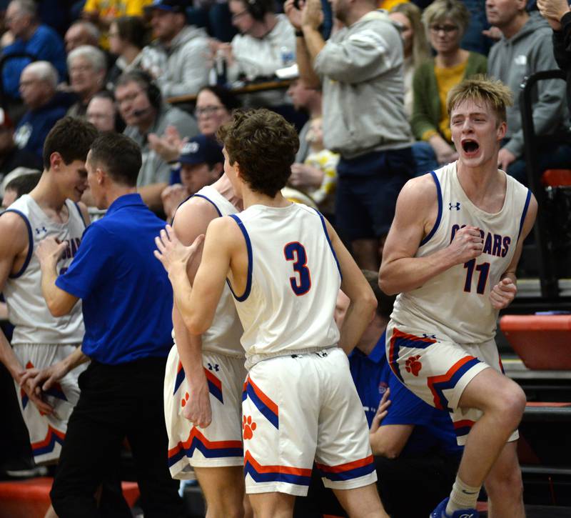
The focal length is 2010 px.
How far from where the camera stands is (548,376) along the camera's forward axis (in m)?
10.9

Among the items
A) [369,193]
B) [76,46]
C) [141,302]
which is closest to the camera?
[141,302]

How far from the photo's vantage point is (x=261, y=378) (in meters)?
7.57

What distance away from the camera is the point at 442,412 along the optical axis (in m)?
9.87

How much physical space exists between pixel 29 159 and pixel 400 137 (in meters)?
5.60

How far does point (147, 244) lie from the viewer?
32.4ft

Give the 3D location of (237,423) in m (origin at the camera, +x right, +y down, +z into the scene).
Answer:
(-0.19, 0.66, 8.12)

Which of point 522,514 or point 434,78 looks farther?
point 434,78

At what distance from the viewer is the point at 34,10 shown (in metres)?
24.7

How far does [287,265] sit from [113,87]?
13970mm

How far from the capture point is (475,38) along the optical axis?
16219 mm

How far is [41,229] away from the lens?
35.7 feet

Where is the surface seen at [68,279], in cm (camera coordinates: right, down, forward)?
(-104, 10, 963)

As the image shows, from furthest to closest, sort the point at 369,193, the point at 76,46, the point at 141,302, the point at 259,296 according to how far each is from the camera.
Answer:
the point at 76,46
the point at 369,193
the point at 141,302
the point at 259,296

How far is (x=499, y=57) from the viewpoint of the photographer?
14.1 meters

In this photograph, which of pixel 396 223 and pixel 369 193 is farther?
pixel 369 193

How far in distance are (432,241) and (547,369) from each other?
2454mm

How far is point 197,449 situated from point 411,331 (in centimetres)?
140

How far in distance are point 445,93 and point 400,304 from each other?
5.61m

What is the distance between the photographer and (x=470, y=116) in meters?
8.85

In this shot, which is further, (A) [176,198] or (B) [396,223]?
(A) [176,198]

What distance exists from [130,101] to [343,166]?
4069mm

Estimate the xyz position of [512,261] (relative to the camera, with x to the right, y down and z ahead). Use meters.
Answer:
(1.04, 0.01, 9.27)
